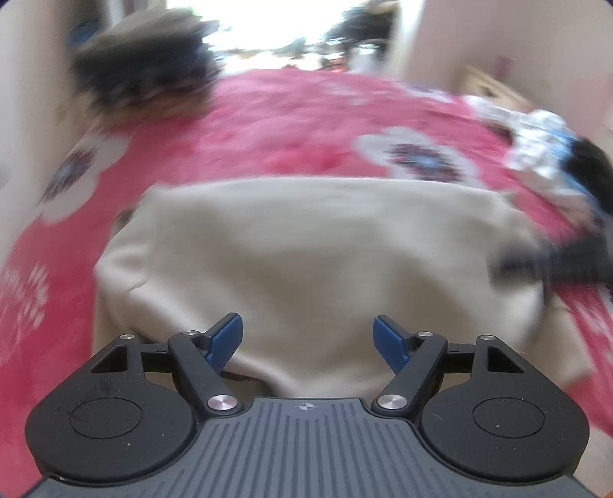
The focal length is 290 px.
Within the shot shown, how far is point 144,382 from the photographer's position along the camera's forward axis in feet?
0.204

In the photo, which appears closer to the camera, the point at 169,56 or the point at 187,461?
the point at 187,461

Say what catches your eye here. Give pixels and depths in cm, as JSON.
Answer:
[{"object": "red floral blanket", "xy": [290, 126], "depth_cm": 40.7}]

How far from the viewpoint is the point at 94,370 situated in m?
0.063

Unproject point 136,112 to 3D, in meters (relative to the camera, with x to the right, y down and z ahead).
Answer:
(-0.283, -0.232, 0.374)

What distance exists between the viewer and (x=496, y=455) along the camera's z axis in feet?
0.119

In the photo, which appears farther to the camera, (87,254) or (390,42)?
(390,42)

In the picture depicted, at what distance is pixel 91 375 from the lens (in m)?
0.059

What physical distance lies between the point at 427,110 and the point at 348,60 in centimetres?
143.0

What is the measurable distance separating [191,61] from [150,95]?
0.087m

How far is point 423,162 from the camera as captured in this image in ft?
1.307

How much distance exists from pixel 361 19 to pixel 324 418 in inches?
83.83

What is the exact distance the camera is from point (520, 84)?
1050mm

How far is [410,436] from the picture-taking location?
4.9 centimetres

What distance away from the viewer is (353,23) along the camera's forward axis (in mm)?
1459

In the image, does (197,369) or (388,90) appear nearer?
(197,369)

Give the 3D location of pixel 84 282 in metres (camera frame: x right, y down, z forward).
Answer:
(-0.199, 0.028, 0.199)

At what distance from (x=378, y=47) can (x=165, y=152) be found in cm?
187.2
